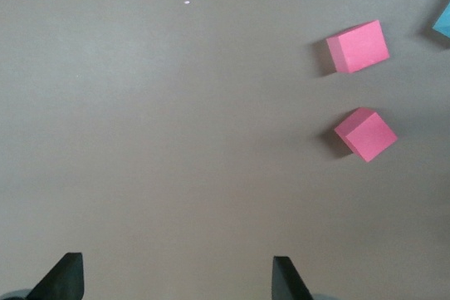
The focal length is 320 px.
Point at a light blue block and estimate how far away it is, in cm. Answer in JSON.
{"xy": [447, 24], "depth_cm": 48.6}
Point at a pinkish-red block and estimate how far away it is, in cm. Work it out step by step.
Position in the image: (357, 47)
Edge pixels: (352, 28), (365, 67)
Apparent span = √((365 − 352)² + (67 − 28)²) = 41 px
Physical span ≈ 6.2 cm
Distance from the camera = focal length × physical span / apparent span = 320 × 6.2 / 41 = 48.4 cm
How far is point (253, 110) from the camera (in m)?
0.57
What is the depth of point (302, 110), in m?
0.57
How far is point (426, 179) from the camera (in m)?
0.58
